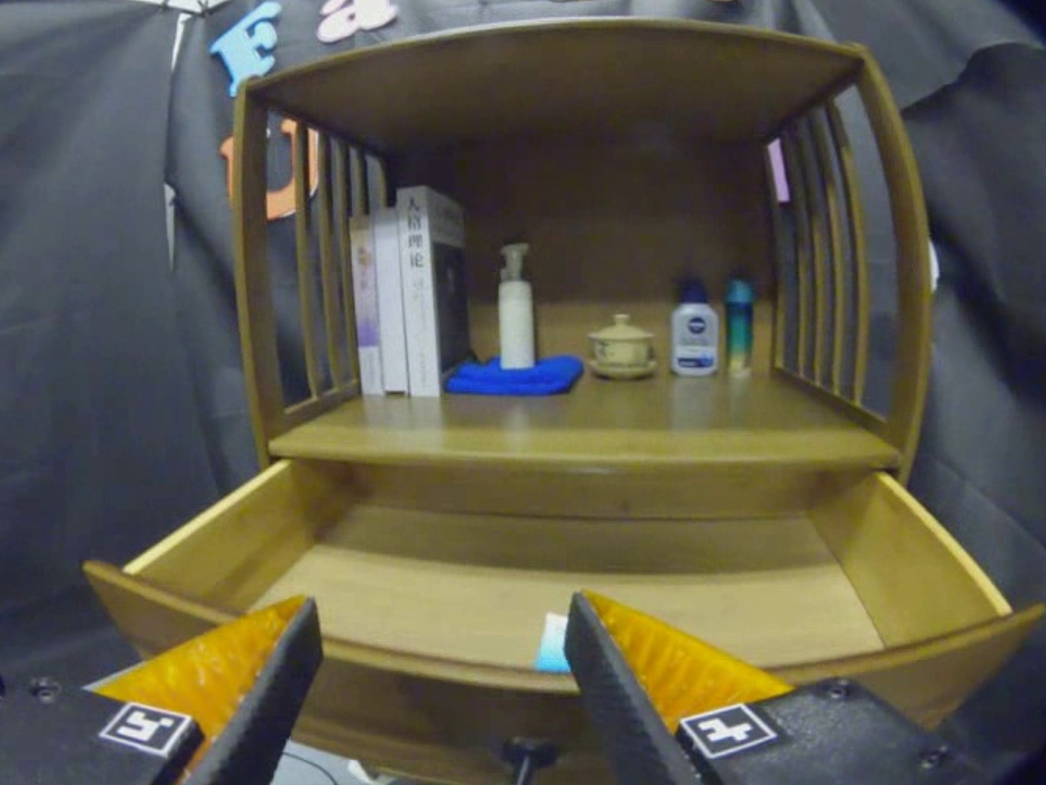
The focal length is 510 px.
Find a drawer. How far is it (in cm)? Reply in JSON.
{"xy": [820, 579], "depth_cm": 30.5}
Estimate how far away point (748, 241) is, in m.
0.553
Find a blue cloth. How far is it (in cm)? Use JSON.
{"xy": [479, 376], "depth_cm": 57.3}
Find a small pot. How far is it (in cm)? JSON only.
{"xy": [624, 347], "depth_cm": 57.6}
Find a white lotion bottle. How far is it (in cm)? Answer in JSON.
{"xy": [513, 293], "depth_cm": 62.4}
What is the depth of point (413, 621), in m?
0.338
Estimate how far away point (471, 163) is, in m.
0.620
